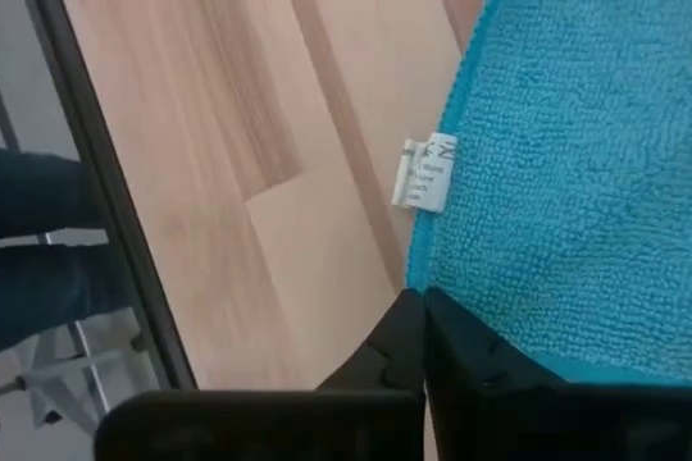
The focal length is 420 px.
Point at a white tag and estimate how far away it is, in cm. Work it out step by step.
Location: (424, 173)
Edge pixels: (417, 209), (432, 133)
Apparent span = sqrt((432 - 417)^2 + (209 - 133)^2) = 77 px
Real span ≈ 2.1 cm
Distance from the camera = focal length * real span / apparent span = 420 * 2.1 / 77 = 11.5 cm
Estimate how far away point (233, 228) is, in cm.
15.5
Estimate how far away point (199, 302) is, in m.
0.166
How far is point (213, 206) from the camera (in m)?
0.157
